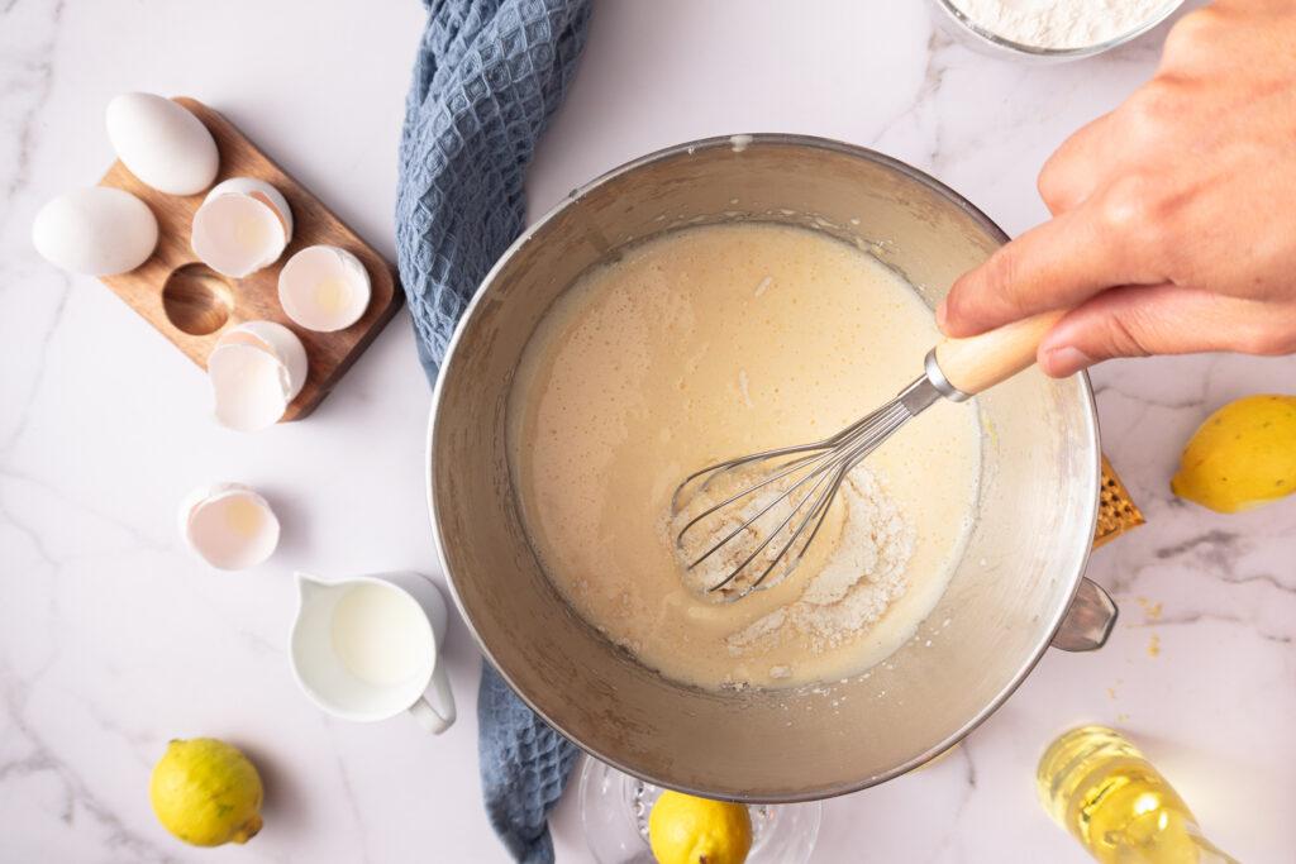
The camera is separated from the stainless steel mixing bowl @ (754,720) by 41.5 cm.
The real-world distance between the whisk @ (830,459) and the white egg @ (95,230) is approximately 31.5 cm.
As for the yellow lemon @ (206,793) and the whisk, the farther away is the yellow lemon.
